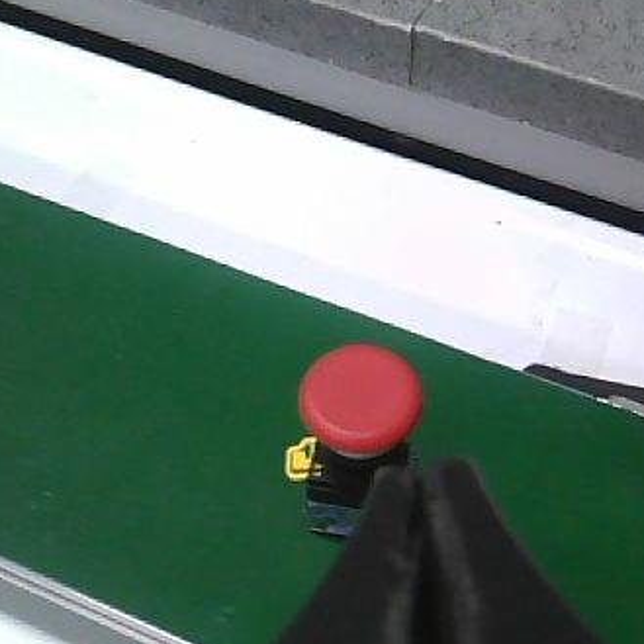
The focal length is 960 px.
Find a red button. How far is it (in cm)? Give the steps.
Location: (359, 392)
Edge pixels: (320, 439), (402, 358)
Size in the image = √((402 − 320)² + (439 − 358)²) = 115 px
Actual size ≈ 3.6 cm
Depth = focal length × actual size ÷ size in the image = 960 × 3.6 ÷ 115 = 30.1 cm
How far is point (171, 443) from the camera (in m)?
0.363
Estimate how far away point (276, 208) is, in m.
0.539
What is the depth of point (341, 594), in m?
0.083
